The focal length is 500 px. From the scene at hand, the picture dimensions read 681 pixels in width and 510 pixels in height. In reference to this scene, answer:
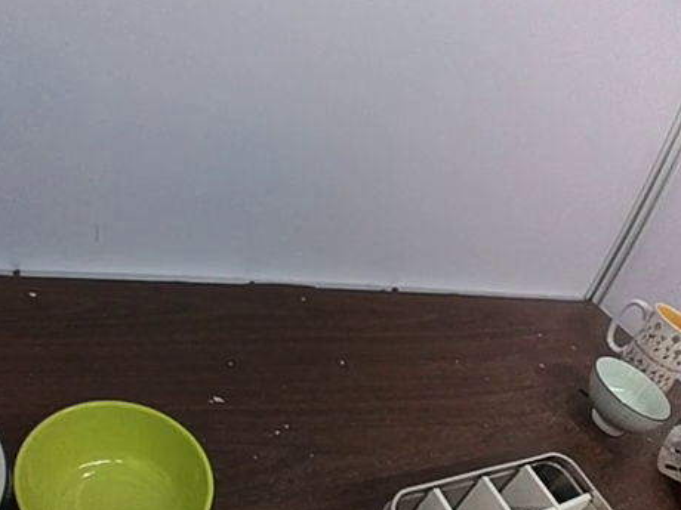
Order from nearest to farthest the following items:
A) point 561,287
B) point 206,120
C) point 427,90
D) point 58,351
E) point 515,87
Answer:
1. point 58,351
2. point 206,120
3. point 427,90
4. point 515,87
5. point 561,287

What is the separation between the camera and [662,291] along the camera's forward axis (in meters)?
0.802

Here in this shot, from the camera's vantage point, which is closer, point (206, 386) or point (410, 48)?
point (206, 386)

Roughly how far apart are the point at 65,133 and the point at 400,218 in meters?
0.406

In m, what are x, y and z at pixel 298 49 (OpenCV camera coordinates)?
(-0.044, -0.210, 0.480)

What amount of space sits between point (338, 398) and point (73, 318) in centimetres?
25.2

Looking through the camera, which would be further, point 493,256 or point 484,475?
point 493,256

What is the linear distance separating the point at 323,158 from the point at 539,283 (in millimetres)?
482

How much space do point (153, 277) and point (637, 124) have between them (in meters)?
0.785

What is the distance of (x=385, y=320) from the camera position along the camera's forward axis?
572 mm

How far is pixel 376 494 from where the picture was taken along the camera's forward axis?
0.339 meters

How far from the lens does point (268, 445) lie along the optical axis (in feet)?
1.160

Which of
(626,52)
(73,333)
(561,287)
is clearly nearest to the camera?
(73,333)

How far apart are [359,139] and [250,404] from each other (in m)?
0.317

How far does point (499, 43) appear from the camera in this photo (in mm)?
562

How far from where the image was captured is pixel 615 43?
0.632 meters

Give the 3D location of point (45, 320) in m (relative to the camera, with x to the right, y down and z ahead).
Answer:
(-0.266, 0.052, 0.393)

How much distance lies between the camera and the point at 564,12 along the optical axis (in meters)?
0.574

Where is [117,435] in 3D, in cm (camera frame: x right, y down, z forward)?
(-14.2, 11.0, 27.8)

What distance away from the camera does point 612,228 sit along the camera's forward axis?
84.4cm

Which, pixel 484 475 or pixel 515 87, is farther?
pixel 515 87

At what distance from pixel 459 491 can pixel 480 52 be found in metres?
0.489

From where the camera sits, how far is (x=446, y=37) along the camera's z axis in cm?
53.4
